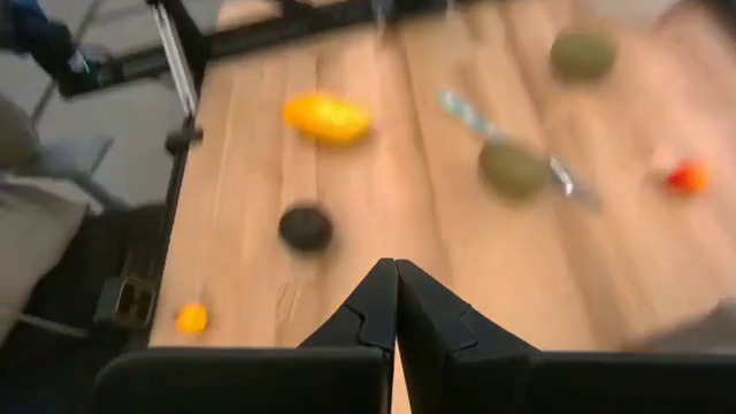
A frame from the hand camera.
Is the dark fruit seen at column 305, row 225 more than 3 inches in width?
No.
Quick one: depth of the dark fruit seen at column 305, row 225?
It's about 14.9 inches away.
